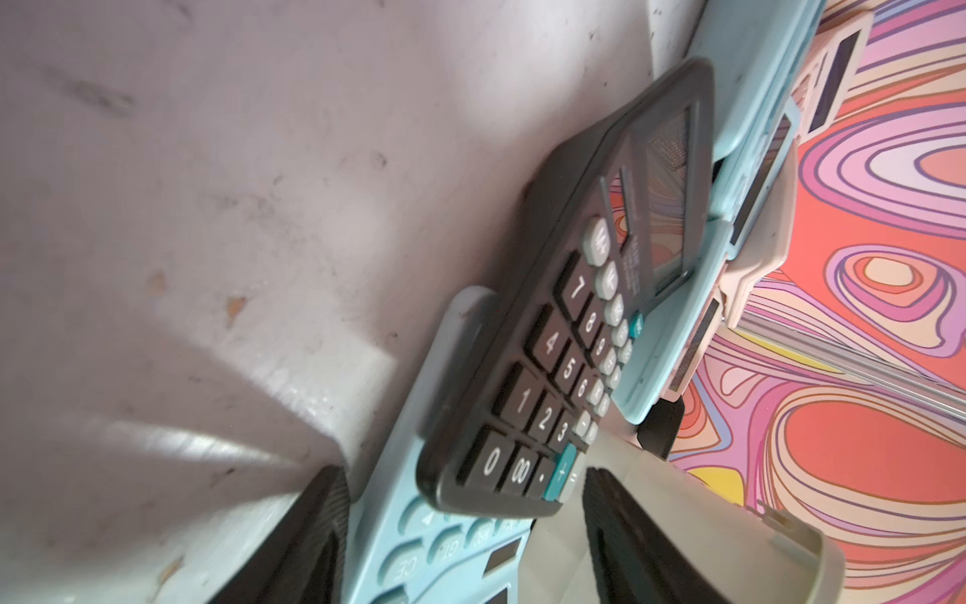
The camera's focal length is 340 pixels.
With depth held fixed, what translation aligns the gripper with the black calculator at [615, 202]? No need to be exact. -> 1 inch to the right and 3 inches up.
In the wrist camera image, what side-to-side and up-down translation aligns the tool tip with the light blue calculator at [420, 554]? No need to be exact. -> 1 inch to the left and 1 inch down.
